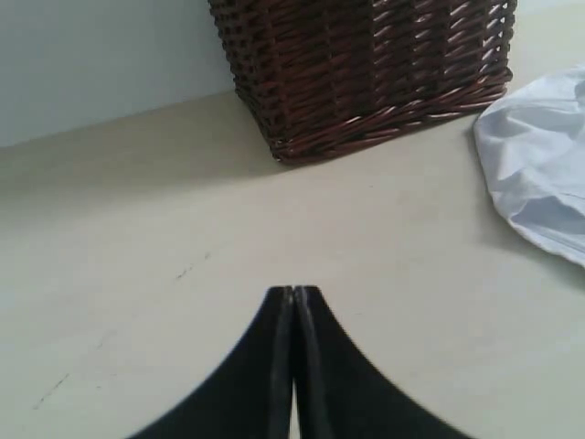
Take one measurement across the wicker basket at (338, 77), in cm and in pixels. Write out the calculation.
Physical size ≈ 31.6 cm
Opposite edges: (235, 81), (507, 81)
Size in the image = 507 - 235 = 272 px
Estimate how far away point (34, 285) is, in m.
0.389
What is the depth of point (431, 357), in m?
0.279
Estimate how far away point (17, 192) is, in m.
0.519
